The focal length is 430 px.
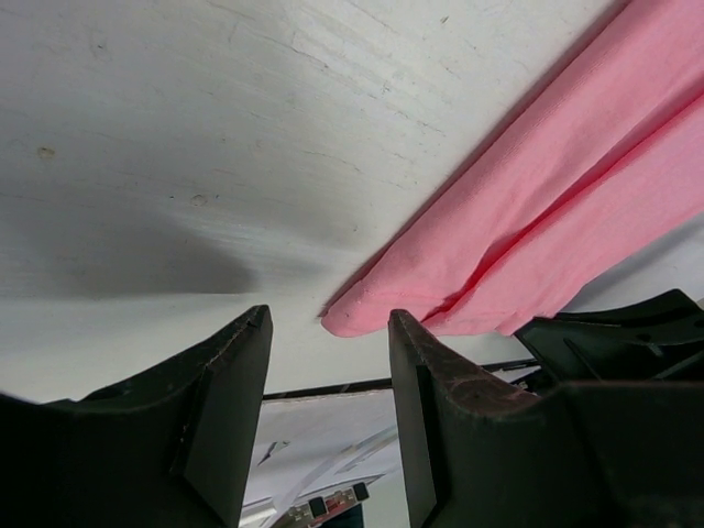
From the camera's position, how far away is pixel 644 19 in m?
0.113

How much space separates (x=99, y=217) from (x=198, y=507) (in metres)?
0.070

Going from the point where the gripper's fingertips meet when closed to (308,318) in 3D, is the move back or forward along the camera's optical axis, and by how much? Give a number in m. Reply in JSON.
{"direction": "forward", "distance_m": 0.038}

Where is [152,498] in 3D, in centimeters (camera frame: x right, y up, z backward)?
(-3.0, -3.6, -6.7)

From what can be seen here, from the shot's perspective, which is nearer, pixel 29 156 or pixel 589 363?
pixel 29 156

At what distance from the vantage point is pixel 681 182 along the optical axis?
0.211 metres

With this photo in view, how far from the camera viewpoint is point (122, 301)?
133 millimetres

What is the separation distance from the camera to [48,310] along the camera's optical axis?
12.4 cm

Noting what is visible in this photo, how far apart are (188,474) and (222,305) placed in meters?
0.085

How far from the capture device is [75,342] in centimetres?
14.0

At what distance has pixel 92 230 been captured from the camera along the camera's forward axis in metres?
0.107

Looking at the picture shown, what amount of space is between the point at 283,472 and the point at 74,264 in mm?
448

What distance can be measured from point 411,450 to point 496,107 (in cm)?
9.7

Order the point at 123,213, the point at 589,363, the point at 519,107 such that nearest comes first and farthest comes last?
the point at 123,213 → the point at 519,107 → the point at 589,363

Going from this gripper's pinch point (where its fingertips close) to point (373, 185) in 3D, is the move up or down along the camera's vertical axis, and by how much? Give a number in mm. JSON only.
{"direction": "up", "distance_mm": 42}

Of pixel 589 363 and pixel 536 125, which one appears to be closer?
pixel 536 125

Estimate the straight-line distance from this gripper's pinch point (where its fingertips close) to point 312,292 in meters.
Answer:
0.024

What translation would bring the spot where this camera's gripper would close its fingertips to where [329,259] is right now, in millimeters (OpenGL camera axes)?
(0, 20, -7)

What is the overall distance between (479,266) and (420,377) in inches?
4.74

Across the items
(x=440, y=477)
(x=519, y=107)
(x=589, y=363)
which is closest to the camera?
(x=440, y=477)

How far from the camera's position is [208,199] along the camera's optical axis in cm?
11.3

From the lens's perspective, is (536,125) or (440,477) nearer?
(440,477)

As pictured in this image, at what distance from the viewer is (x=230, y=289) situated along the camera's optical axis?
0.488ft

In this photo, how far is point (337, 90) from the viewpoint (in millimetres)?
101

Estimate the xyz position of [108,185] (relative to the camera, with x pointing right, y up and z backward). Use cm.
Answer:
(-5.4, 1.9, -9.8)

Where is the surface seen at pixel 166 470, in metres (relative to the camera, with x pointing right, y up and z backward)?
(-0.027, -0.031, -0.066)

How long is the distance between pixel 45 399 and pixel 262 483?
39.8 centimetres
